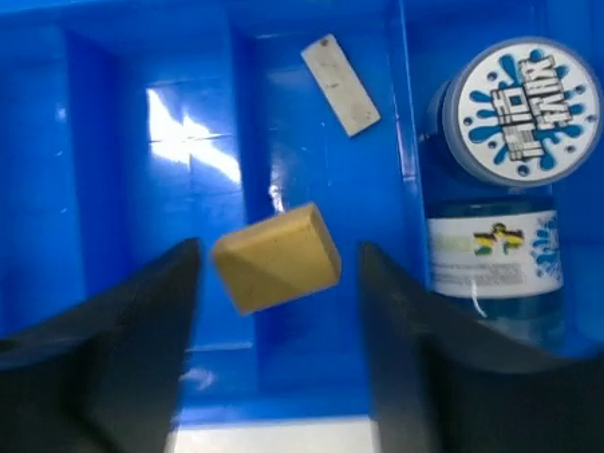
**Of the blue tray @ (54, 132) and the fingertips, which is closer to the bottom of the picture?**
The fingertips.

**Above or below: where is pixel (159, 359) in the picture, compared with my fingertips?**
Below.

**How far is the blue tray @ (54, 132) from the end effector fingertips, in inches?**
8.7 in.

